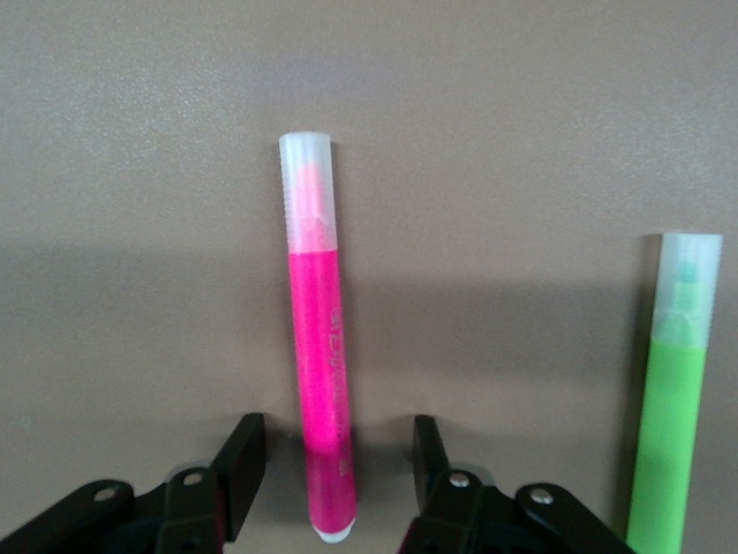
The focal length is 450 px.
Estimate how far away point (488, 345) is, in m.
0.15
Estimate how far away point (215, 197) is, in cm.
14.2
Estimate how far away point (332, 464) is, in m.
0.14
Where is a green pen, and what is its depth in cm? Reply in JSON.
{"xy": [690, 256], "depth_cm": 13.5}
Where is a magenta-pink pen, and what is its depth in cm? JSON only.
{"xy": [303, 150], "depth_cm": 13.2}
